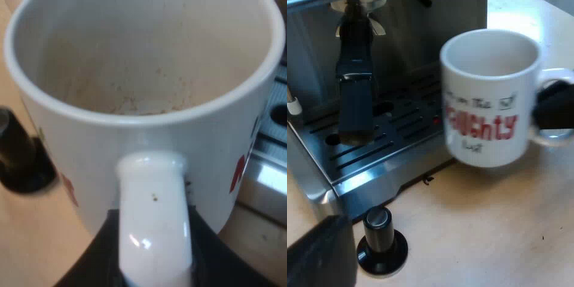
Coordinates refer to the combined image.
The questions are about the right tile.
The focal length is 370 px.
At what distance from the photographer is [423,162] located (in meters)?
0.405

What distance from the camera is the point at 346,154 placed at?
391 millimetres

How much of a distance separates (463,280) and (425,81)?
0.248 metres

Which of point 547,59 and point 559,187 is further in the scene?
point 547,59

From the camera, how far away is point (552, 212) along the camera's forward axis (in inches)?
16.19

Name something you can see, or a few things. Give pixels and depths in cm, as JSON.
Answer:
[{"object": "holder handle", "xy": [355, 89], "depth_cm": 24.7}]

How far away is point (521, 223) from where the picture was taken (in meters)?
0.401

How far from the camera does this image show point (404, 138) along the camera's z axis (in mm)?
409

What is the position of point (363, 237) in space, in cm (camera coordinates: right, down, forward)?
(-6.6, 9.2, 37.0)

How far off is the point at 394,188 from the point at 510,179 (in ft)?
0.464

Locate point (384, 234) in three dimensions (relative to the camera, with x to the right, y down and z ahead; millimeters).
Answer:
(-40, 79, 325)

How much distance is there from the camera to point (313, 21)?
14.32 inches

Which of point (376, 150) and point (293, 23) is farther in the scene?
point (376, 150)

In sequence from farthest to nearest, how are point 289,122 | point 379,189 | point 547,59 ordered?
1. point 547,59
2. point 289,122
3. point 379,189

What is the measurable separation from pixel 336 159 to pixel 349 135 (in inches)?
6.58

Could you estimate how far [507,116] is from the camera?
0.965 feet

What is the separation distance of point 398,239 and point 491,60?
19.5 centimetres

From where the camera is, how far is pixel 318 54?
0.385 meters
